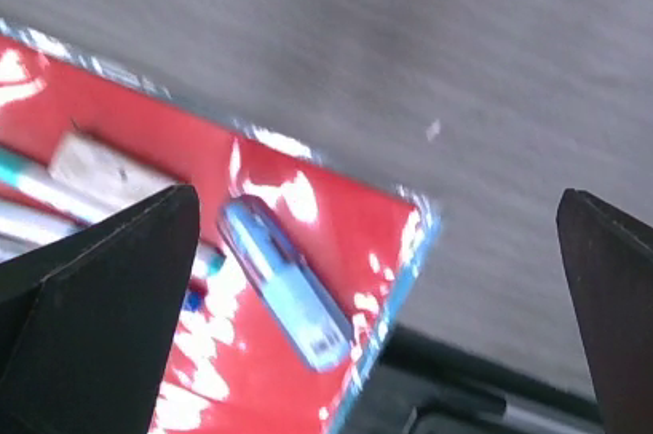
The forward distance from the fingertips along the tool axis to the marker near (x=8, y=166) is 7.2 cm.
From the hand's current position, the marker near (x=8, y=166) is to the left.
